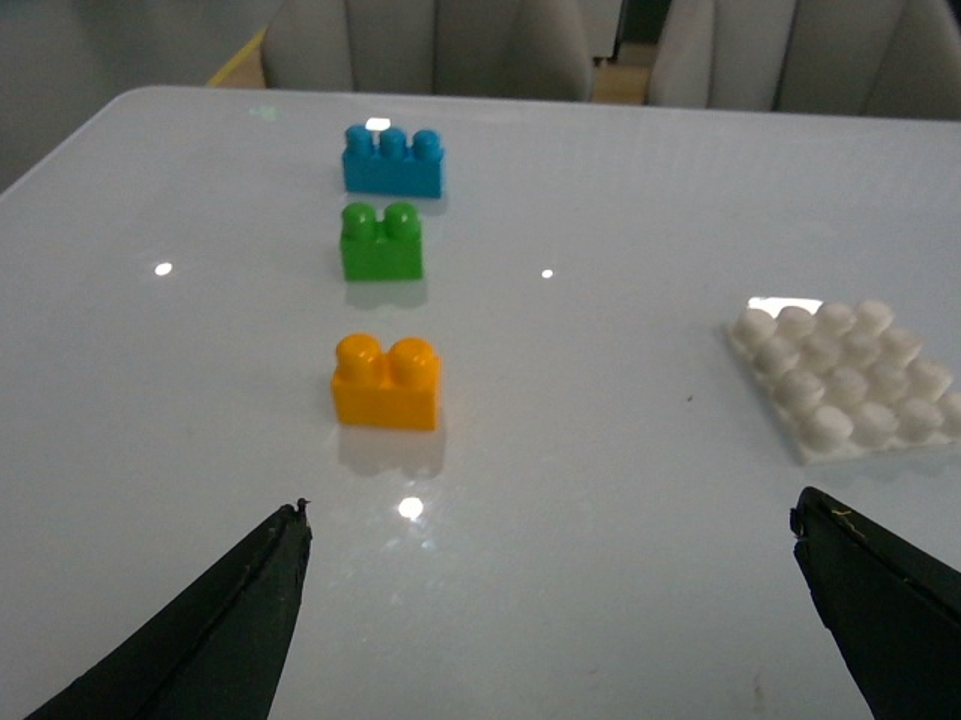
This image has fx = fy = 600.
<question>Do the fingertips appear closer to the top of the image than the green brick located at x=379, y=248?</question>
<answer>no</answer>
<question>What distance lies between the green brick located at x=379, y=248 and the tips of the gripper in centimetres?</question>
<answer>39.6 centimetres</answer>
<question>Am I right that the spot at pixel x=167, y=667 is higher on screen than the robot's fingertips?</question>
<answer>no</answer>
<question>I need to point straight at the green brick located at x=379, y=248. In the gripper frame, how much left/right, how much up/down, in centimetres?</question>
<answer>8.7 centimetres left; 8.4 centimetres down</answer>
